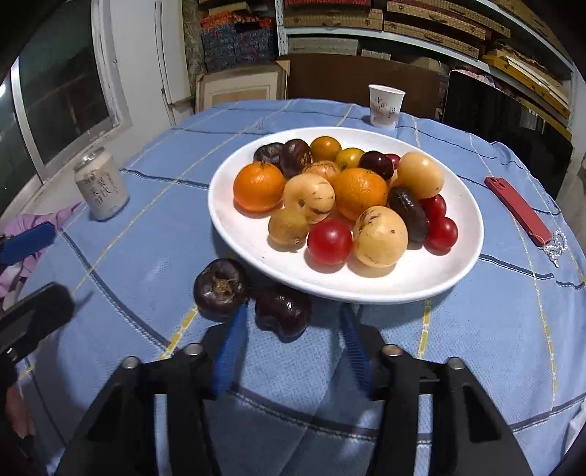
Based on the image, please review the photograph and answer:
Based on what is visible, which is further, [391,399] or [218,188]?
[218,188]

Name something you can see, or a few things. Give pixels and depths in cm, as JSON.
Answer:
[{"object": "white plate", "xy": [458, 256], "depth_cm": 13.8}]

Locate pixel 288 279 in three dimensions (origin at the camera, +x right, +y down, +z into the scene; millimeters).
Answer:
(-3, 15, 118)

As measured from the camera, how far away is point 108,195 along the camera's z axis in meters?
0.213

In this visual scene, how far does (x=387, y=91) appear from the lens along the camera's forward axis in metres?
0.307

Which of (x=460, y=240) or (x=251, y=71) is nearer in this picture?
(x=460, y=240)

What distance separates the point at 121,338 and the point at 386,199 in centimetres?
23.9

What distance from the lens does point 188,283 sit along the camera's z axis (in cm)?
16.4

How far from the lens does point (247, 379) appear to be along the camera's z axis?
0.389 ft

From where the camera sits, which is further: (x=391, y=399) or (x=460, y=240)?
(x=460, y=240)

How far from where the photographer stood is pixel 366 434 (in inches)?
3.63

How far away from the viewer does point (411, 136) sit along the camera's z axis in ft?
1.151

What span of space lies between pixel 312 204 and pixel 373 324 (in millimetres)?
96

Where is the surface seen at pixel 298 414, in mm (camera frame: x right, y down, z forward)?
(2, 94, 104)

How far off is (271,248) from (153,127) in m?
1.429

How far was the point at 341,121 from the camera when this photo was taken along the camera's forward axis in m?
0.394

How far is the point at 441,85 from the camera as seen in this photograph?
0.739 meters

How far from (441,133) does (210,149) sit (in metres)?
0.484
